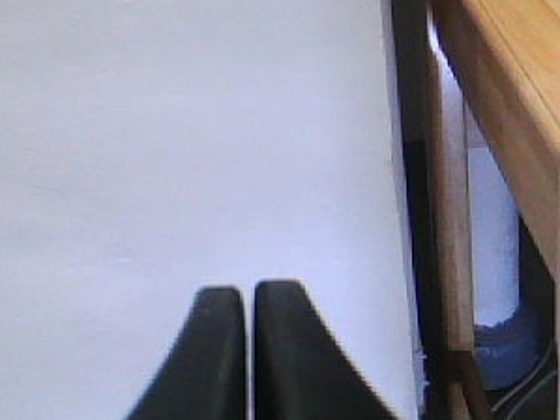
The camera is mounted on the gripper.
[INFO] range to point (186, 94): 77.5 centimetres.
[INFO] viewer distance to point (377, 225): 86.4 centimetres.
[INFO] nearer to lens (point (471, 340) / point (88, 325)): Point (88, 325).
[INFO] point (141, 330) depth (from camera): 91.7 centimetres.
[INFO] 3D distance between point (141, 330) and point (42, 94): 26.8 centimetres.
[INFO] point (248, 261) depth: 87.9 centimetres.
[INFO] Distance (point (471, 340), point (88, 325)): 55.0 centimetres.
